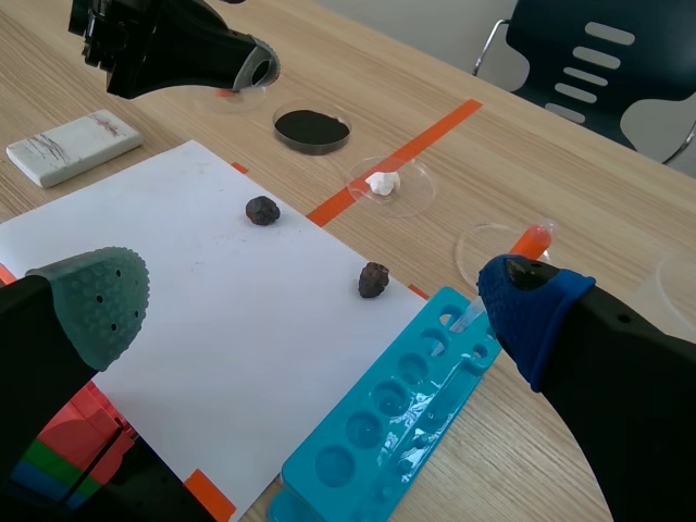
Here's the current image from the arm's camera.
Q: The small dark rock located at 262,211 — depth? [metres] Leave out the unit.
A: 0.370
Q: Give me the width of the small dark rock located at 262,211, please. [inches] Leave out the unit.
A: 1.1
